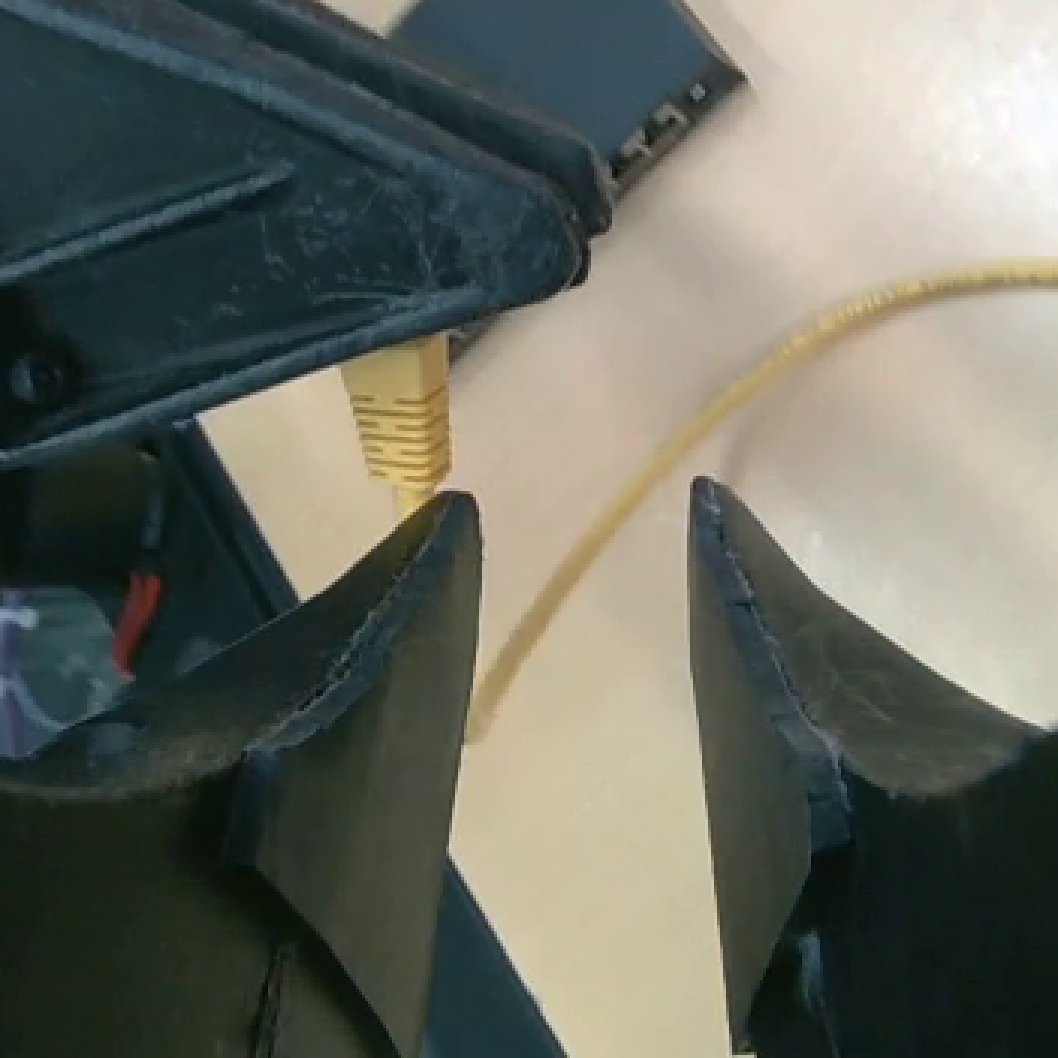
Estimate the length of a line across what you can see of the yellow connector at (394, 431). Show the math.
Actual size: about 1.3 cm
Edges: (360, 441), (447, 417)
Size in the image = sqrt((447 - 360)^2 + (441 - 417)^2) = 90 px
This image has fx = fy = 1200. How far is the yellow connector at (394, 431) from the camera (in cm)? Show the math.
Distance = focal length * actual size / size in the image = 1200 * 1.3 / 90 = 17.3 cm
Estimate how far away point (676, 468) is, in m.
0.354
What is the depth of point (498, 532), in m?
0.385
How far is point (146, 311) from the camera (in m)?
0.153
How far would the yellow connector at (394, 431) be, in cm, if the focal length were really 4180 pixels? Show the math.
Distance = focal length * actual size / size in the image = 4180 * 1.3 / 90 = 60.4 cm
